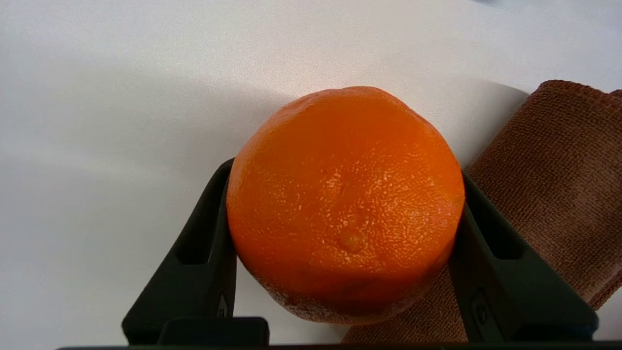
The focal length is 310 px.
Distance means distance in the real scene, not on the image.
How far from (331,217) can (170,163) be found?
97 mm

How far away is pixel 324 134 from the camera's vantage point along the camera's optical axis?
3.06 inches

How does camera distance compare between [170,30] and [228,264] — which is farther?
[170,30]

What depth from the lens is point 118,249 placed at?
0.144 m

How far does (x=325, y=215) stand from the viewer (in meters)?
0.073

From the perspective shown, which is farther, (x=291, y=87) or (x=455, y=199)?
(x=291, y=87)

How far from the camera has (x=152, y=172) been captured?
0.139 m

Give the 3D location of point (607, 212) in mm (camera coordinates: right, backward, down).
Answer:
(111, -119, 13)

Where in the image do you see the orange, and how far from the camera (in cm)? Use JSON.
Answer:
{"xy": [344, 204], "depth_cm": 7.3}

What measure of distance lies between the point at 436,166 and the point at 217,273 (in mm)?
62

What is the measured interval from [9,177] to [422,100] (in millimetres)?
185

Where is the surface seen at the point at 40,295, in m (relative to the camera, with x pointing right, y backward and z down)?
(-0.128, -0.145, 0.054)

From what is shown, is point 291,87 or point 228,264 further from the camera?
point 291,87

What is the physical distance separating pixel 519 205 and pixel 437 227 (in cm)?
6.7

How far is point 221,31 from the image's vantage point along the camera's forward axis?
0.433 ft

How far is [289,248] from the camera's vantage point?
7.5cm

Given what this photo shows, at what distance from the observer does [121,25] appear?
128mm

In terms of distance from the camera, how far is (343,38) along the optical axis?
0.137 metres
